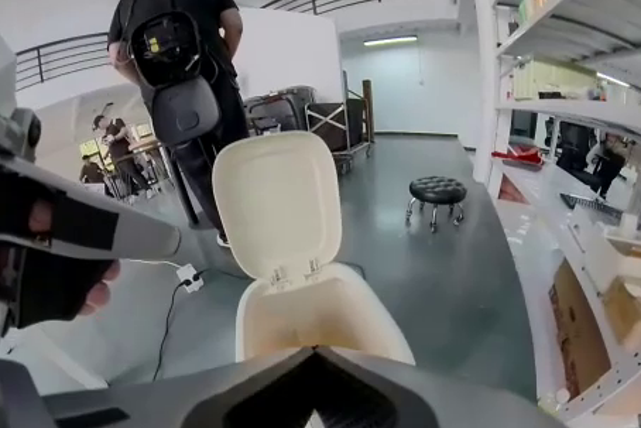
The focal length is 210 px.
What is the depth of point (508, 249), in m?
0.881
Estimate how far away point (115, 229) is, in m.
0.080
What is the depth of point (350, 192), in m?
1.761
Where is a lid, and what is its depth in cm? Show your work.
Position in the image: (274, 184)
Opposite edges: (267, 136), (292, 281)
Size in the image = √((292 - 267)² + (281 - 136)²) = 147 px
Physical size ≈ 24.2 cm
Depth = focal length × physical size / size in the image = 210 × 24.2 / 147 = 34.6 cm
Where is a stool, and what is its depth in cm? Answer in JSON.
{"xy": [434, 189], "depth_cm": 105.3}
